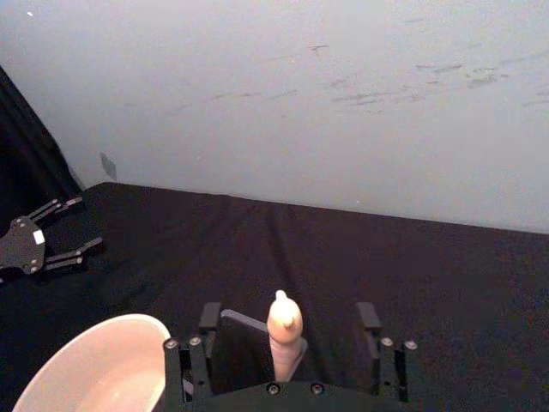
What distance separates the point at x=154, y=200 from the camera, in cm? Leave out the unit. 66.9
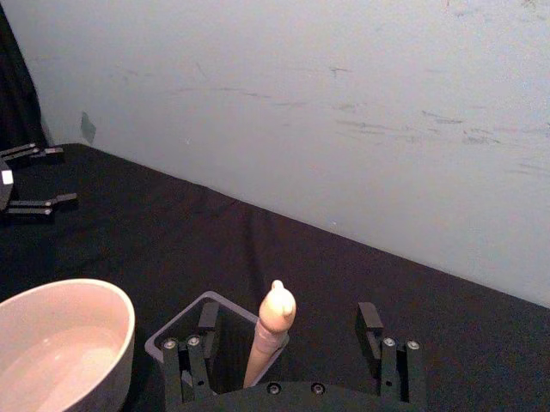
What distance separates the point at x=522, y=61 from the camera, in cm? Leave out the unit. 29.2
